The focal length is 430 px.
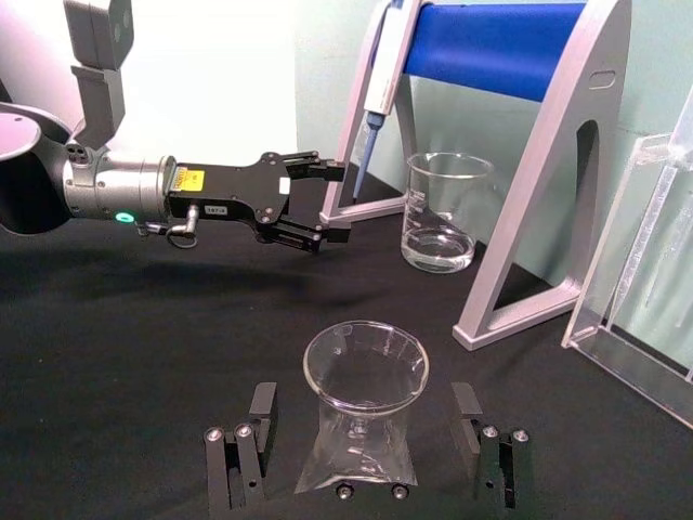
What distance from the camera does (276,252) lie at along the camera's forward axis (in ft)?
1.70

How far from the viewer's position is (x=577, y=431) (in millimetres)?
304

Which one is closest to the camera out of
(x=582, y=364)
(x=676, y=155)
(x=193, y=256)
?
(x=676, y=155)

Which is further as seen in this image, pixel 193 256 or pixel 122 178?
pixel 193 256

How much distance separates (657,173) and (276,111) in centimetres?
90.4

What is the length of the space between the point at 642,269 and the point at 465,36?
0.27 m

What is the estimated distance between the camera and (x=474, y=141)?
54.4 cm

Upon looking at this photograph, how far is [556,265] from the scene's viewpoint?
1.541 ft

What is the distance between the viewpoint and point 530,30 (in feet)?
1.08

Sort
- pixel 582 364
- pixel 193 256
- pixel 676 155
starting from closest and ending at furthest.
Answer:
pixel 676 155, pixel 582 364, pixel 193 256

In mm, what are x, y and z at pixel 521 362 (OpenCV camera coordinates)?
(153, 88, 366)

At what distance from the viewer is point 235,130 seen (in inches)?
41.14

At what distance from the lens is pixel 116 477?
0.27 m

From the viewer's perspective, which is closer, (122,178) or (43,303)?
(122,178)

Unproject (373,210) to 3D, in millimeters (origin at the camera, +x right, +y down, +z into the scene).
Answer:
(42, -72, 619)

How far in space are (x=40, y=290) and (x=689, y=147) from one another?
1.898ft

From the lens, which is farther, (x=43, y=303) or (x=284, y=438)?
(x=43, y=303)

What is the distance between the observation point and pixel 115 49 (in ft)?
0.81

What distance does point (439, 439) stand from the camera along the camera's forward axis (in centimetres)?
29.6

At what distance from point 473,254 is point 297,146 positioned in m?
0.72

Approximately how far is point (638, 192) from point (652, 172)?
0.053ft

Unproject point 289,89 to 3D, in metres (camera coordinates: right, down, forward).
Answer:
(-0.133, -0.418, 1.041)

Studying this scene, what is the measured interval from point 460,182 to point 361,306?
16.0 cm
